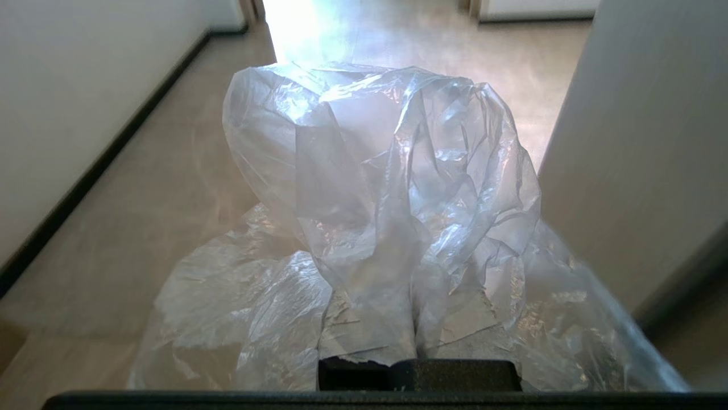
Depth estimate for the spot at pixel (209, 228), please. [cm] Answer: approximately 102.1 centimetres
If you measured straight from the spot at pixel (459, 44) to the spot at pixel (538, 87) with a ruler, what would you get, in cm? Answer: approximately 46.4 centimetres
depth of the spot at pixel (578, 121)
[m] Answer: approximately 0.281 metres
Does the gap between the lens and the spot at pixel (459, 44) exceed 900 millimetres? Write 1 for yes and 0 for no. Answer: 1
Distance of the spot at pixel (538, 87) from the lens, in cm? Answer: approximately 139.0 centimetres
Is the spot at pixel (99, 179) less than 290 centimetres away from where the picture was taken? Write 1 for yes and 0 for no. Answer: 1
